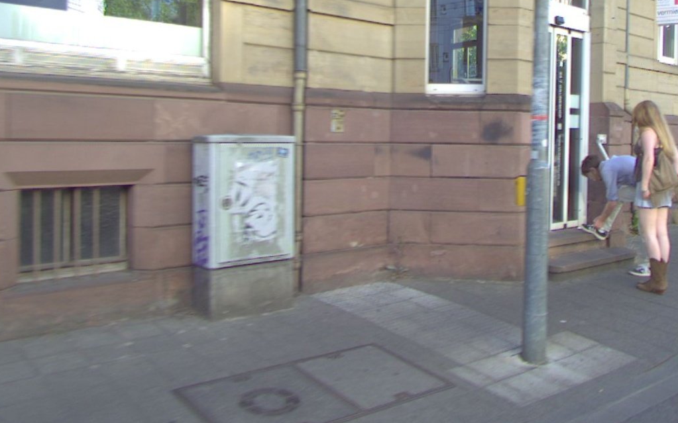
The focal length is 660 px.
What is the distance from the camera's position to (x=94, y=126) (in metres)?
4.77

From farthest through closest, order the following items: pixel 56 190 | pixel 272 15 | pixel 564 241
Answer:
pixel 564 241 > pixel 272 15 > pixel 56 190

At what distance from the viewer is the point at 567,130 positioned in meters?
7.78

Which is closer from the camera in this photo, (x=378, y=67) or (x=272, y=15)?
(x=272, y=15)

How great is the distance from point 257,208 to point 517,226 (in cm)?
258

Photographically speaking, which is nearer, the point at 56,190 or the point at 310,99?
the point at 56,190

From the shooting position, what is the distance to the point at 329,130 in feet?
19.5

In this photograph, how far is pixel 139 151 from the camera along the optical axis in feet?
16.4

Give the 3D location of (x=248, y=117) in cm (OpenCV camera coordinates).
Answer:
(-76, -77, 554)

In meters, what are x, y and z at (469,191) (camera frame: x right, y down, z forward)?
(1.27, -0.19, 6.37)

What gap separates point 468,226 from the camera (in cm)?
641

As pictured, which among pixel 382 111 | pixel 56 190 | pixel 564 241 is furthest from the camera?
pixel 564 241

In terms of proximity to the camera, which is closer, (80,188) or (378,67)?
(80,188)

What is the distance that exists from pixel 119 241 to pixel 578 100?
516 centimetres

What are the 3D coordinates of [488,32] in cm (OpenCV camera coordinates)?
(147, -169, 627)

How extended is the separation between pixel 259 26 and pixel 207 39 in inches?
18.0

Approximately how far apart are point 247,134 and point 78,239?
4.81 feet

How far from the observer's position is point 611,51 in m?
7.29

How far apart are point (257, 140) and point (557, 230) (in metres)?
3.70

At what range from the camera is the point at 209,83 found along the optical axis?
5.47 meters

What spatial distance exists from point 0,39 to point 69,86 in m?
0.58

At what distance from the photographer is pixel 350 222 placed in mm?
6222

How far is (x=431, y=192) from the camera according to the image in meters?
6.41
